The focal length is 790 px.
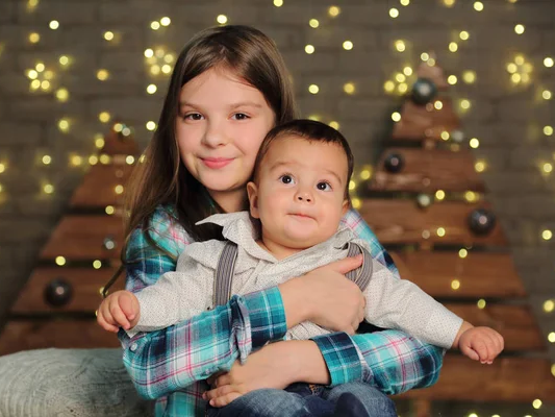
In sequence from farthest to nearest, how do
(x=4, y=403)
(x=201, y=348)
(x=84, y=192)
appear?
1. (x=84, y=192)
2. (x=4, y=403)
3. (x=201, y=348)

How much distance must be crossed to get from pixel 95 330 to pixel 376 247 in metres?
1.78

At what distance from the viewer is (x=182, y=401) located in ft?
5.16

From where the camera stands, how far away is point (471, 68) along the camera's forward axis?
368 cm

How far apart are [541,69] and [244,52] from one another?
7.70 ft

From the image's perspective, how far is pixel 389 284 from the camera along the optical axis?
5.22 ft

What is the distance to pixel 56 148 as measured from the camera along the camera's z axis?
3610 mm

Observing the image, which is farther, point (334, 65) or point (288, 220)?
point (334, 65)

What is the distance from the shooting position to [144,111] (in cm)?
361

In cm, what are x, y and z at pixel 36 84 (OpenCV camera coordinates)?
(-111, -57, 362)

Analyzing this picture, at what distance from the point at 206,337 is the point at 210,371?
0.06 m

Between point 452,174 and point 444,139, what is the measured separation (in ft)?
0.50

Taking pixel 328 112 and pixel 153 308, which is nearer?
pixel 153 308

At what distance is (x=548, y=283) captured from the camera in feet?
12.0

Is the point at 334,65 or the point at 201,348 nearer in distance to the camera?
the point at 201,348

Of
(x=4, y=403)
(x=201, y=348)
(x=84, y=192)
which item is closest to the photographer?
(x=201, y=348)

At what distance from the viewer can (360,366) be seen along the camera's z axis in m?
1.49

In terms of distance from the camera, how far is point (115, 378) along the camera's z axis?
2.00 meters

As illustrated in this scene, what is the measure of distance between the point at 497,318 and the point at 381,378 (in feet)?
6.13

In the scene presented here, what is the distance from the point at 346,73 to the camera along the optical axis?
3643 mm

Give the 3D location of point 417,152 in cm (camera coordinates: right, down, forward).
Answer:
(58, -23, 326)

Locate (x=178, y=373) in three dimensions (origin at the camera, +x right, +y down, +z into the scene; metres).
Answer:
(-0.18, 0.30, 1.41)

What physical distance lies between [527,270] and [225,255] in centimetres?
250
